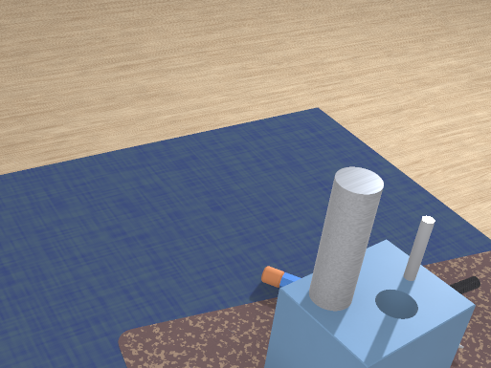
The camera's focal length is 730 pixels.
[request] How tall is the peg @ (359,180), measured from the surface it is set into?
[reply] around 0.066 metres
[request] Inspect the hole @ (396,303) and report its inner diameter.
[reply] around 0.020 metres
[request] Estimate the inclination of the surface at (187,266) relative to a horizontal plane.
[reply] around 0 deg
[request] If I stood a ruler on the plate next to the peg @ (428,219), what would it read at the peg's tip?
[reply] around 0.036 metres
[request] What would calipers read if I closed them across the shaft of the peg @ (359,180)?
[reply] around 0.021 metres
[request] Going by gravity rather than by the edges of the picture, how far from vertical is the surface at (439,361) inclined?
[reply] around 0 deg
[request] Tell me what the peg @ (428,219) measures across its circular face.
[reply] around 0.006 metres
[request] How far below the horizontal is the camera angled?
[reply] around 34 deg
